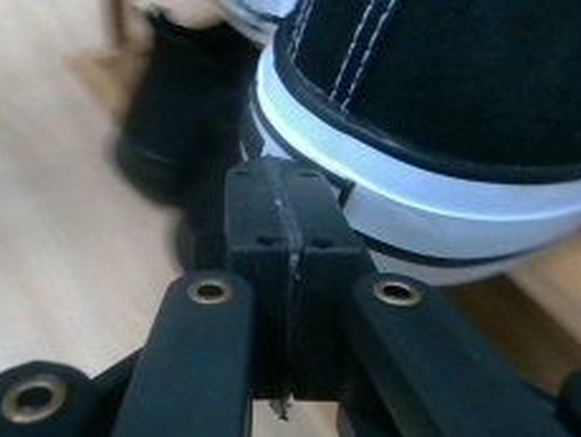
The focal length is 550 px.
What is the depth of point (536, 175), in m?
0.139
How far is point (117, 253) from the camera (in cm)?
35.6
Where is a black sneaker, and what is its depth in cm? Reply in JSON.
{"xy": [506, 69], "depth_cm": 13.0}
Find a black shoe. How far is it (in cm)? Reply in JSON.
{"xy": [188, 97], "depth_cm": 31.1}
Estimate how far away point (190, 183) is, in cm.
33.9
